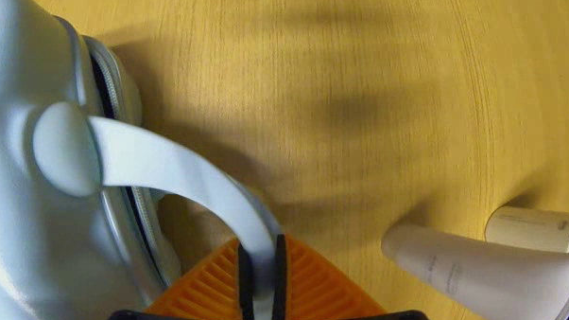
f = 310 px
- the depth at the white tube at (497,277)?
- 98 mm
- Tell me the distance from the camera to point (448,241).
- 150 mm
- Please determine whether point (44,123) is closer to the camera than point (336,259).
- yes
- From the camera, how far is the light wooden table at (327,8)?
- 212 mm
- Point (228,46) — depth?
- 204 mm
- Are the camera and point (379,255) more than 100 mm apart?
- yes
- How far off is point (496,94) from whoever took this picture?
- 230 mm
- How far is point (290,7) from me, looking through this camera?
- 208 mm
